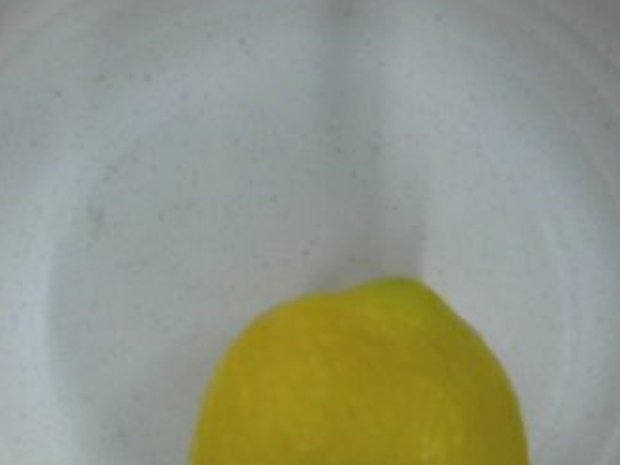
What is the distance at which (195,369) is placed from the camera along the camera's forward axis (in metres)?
0.195

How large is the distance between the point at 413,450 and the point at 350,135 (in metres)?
0.067

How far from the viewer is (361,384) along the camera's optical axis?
14.6 centimetres

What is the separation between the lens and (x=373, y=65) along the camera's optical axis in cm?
17.7

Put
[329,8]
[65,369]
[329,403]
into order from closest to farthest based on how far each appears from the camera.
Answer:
[329,403] < [329,8] < [65,369]

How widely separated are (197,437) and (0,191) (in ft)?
0.212

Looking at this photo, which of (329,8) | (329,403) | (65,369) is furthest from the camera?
(65,369)

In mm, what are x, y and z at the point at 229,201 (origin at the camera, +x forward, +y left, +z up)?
(185, 17, 7)

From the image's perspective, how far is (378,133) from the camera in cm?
18.1

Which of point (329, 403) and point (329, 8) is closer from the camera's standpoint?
point (329, 403)

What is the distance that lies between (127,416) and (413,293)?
2.89 inches

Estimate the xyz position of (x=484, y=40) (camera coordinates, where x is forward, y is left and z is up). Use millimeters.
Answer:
(174, -35, 38)

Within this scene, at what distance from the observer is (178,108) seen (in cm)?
17.9

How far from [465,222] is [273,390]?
61 millimetres

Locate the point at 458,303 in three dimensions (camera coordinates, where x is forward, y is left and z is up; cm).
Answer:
(19.2, -3.2, -1.5)

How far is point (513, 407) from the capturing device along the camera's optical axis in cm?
16.0

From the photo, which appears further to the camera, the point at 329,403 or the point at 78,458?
the point at 78,458

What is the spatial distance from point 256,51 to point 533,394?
0.319 feet

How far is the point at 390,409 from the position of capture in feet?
0.474

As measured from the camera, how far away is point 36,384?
7.67 inches

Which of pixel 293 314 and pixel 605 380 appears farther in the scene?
pixel 605 380

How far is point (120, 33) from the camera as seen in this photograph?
171 millimetres

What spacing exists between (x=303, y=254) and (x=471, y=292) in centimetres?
3.7
